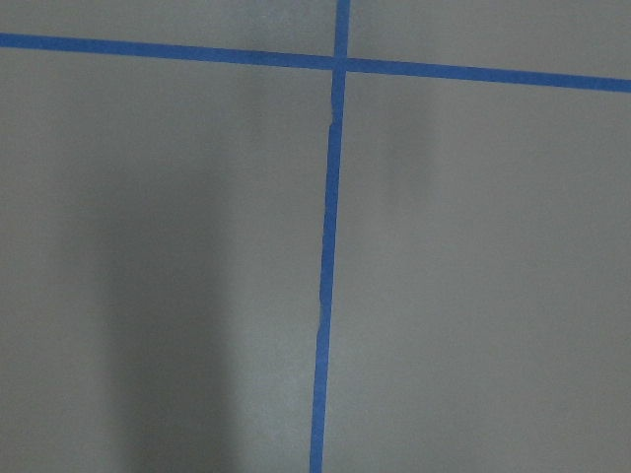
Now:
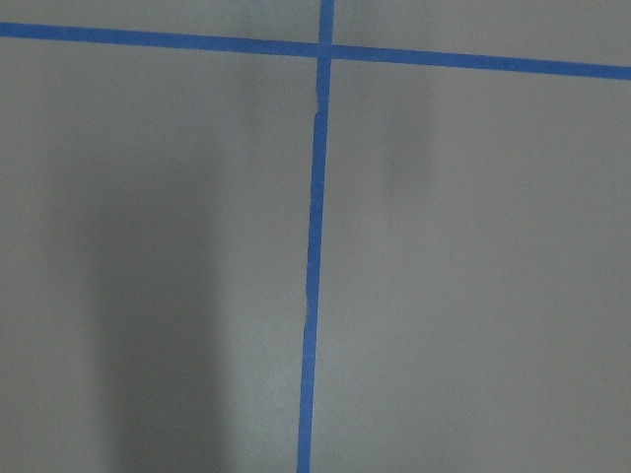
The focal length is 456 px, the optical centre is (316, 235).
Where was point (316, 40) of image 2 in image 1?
[332, 54]
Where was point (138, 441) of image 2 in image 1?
[154, 443]
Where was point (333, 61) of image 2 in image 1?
[348, 74]
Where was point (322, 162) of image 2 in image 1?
[336, 171]
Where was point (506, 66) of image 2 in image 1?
[514, 79]
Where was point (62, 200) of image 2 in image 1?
[83, 207]
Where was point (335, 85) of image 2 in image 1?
[349, 97]
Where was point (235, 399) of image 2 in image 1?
[249, 402]
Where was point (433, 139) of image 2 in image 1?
[443, 149]
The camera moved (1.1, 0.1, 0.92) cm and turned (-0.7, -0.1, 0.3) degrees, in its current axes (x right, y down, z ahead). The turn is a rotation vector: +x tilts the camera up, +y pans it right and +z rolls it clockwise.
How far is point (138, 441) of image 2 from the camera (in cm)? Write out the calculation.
Same point in image 1: (154, 443)
Lens distortion: small
With the camera's turn undone = (154, 443) rotated by (0.7, 0.1, -0.3) degrees = (157, 437)
Disparity in x = 157 - 138 = 19 px
Pixels from centre = 157 - 316 = -159 px
Depth = (focal length * move right - pixels from centre * move ahead) / disparity = (456 * 1.1 - (-159) * 0.92) / 19 = (501.6 - (-146.28)) / 19 = 647.88 / 19 = 34.1 cm
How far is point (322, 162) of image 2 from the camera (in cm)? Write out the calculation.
Same point in image 1: (336, 171)
Lens distortion: small
With the camera's turn undone = (336, 171) rotated by (0.7, 0.1, -0.3) degrees = (336, 165)
Disparity in x = 336 - 322 = 14 px
Pixels from centre = 336 - 316 = 20 px
Depth = (focal length * move right - pixels from centre * move ahead) / disparity = (456 * 1.1 - 20 * 0.92) / 14 = (501.6 - 18.4) / 14 = 483.2 / 14 = 34.5 cm
